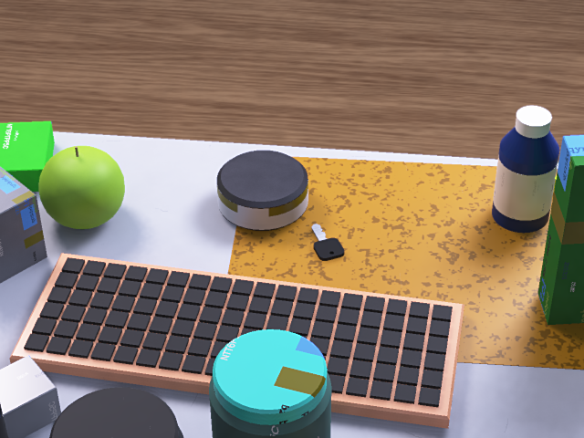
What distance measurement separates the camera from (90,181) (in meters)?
1.137

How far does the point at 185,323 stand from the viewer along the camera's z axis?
41.86 inches

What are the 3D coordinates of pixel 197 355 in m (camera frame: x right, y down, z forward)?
(-0.077, 0.111, 1.039)

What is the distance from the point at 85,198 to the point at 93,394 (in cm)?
33.7

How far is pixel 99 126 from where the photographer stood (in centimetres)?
263.2

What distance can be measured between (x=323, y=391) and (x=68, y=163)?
1.283 ft

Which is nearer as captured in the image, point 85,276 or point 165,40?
point 85,276

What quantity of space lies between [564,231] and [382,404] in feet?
0.652

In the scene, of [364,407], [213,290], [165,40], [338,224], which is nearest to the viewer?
[364,407]

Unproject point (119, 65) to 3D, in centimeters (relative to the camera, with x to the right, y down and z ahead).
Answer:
(-37.9, -33.7, 280.4)

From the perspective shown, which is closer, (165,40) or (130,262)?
(130,262)

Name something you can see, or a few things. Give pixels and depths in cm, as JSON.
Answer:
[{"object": "bottle", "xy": [526, 172], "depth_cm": 112.8}, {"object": "jar", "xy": [270, 388], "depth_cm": 85.7}]

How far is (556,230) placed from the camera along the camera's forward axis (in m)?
1.037

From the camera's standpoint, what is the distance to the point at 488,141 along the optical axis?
258.1 centimetres

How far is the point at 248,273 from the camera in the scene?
113.4 cm

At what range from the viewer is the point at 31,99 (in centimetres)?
270.6

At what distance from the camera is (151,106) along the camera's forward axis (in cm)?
268.5

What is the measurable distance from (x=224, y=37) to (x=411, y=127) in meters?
0.525
